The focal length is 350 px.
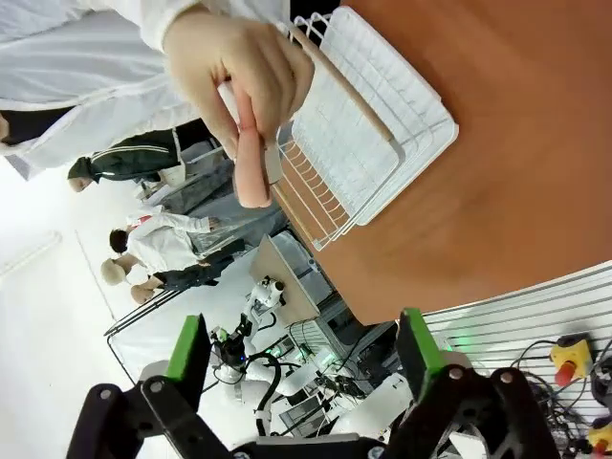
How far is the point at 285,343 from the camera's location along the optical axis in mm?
3390

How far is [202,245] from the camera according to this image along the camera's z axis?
2106 mm

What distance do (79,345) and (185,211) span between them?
2464 millimetres

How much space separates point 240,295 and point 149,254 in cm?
141.1

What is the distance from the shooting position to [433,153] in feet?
1.807

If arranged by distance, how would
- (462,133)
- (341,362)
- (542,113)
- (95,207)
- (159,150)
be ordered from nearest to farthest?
(542,113)
(462,133)
(341,362)
(159,150)
(95,207)

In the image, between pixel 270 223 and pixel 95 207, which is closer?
pixel 270 223

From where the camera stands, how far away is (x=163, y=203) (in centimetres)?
335.9

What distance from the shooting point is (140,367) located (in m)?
2.817

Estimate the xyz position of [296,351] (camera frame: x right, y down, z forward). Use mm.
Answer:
(-81, 951, 2760)

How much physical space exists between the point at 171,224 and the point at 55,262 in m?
3.436

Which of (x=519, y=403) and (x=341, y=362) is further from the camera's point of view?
(x=341, y=362)

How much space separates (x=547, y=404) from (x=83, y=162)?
109.92 inches

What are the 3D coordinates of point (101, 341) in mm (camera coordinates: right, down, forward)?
(-2679, 1380, 3841)

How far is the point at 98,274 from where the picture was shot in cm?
414.6

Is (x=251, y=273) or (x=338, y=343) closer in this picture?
(x=338, y=343)

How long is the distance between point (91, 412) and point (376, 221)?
76.9 cm

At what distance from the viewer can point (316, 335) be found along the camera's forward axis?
2.128m

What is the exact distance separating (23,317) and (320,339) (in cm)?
435.3

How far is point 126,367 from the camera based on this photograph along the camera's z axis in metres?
2.778

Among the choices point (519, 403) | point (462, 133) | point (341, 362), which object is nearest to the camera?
point (519, 403)

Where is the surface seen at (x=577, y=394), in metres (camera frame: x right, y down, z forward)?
(0.633, 0.370, 0.569)

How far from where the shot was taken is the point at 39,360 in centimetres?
346.7
